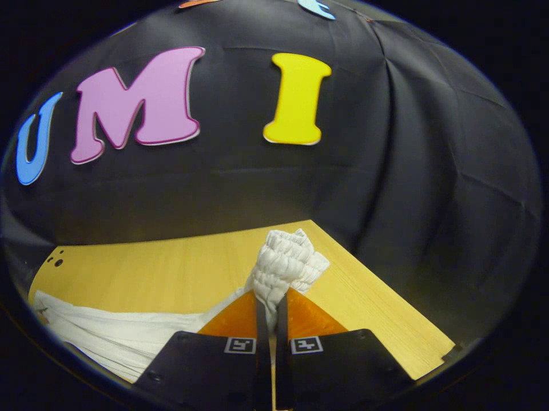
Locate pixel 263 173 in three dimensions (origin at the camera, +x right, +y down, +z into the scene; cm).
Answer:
(-3.0, -10.5, 52.5)

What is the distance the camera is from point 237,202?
1.808 feet

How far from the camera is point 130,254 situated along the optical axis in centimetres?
44.4

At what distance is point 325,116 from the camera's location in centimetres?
48.2

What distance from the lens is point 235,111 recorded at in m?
0.39

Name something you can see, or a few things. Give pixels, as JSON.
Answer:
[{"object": "gathered elastic waist", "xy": [285, 265]}]

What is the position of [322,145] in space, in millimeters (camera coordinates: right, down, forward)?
(155, -216, 542)

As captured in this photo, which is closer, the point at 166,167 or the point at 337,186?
the point at 166,167

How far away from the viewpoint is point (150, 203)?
0.45m

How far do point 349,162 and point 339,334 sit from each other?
26.39 inches

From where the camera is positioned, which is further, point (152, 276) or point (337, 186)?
point (337, 186)

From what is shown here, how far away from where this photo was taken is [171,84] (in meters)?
0.29

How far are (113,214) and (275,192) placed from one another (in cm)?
55.1

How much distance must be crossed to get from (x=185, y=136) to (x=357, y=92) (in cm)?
58.5

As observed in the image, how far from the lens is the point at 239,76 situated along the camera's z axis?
33.4 cm

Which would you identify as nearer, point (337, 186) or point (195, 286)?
point (195, 286)

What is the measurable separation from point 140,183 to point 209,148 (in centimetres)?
22.7

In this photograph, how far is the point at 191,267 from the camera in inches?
17.03
